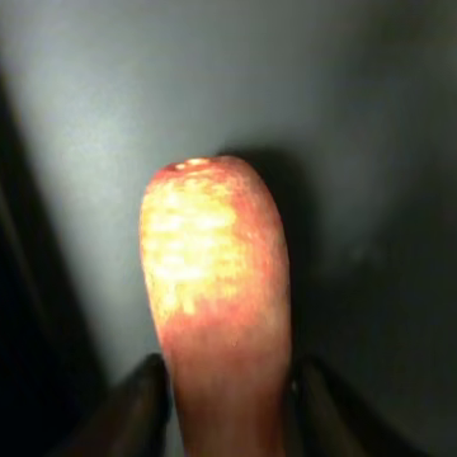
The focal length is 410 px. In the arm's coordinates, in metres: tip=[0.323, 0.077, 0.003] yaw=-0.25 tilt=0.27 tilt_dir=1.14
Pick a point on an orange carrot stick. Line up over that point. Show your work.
Orange carrot stick: pixel (212, 232)
Spot straight below the gripper: (223, 375)
Gap right in the image ≈ -0.003 m
Gap up in the image ≈ 0.036 m
Image right, in the arm's axes = (cos(yaw), sin(yaw)) = (cos(-0.25), sin(-0.25)) = (0.969, -0.247)
Image up, in the arm's axes = (-sin(yaw), cos(yaw)) = (0.247, 0.969)
Move = gap right · image right + gap up · image up = -0.003 · (0.969, -0.247) + 0.036 · (0.247, 0.969) = (0.006, 0.036) m
Goal = tip + move = (0.323, 0.077) + (0.006, 0.036) = (0.329, 0.113) m
Distance to move = √(0.006² + 0.036²) = 0.036 m
Lined up already (within 0.02 m)? 0.036 ≥ 0.02, so no
